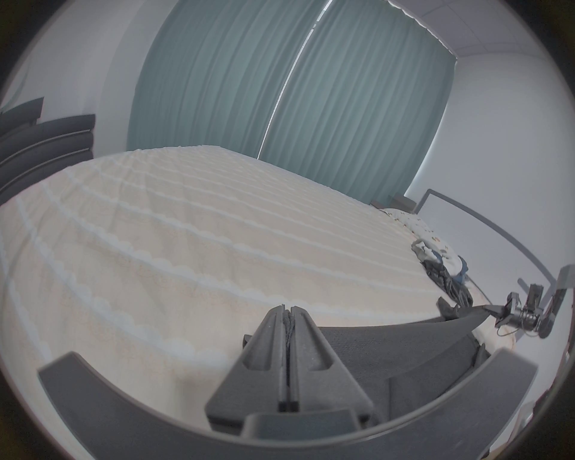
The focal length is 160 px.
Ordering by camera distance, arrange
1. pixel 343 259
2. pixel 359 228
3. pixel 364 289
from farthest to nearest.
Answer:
pixel 359 228, pixel 343 259, pixel 364 289

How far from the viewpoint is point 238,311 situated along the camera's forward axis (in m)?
0.143

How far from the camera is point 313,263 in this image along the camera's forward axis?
0.854ft

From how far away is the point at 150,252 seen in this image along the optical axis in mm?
149

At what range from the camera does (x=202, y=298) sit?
138 millimetres

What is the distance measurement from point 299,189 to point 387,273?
509 mm

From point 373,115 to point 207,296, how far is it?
1.824 m

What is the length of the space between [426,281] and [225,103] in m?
1.848

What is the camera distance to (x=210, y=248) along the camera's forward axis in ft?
0.649

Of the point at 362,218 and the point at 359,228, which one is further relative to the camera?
the point at 362,218

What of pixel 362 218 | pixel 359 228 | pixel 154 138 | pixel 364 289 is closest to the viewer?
pixel 364 289

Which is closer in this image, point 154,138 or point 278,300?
point 278,300

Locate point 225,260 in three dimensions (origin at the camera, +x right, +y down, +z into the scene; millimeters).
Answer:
(-81, 39, 194)

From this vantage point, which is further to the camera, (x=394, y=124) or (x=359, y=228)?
(x=394, y=124)

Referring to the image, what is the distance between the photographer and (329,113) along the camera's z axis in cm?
119.9

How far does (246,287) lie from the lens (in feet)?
0.562

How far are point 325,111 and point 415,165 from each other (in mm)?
1226

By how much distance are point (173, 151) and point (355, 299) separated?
816 millimetres

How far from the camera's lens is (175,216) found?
8.59 inches

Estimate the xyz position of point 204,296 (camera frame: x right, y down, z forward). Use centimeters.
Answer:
(-8.4, 6.8, 14.1)

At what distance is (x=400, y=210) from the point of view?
119.3 cm

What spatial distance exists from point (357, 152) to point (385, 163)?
14.83 inches

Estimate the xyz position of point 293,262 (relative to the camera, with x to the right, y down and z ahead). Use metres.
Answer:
(0.011, 0.052, 0.244)
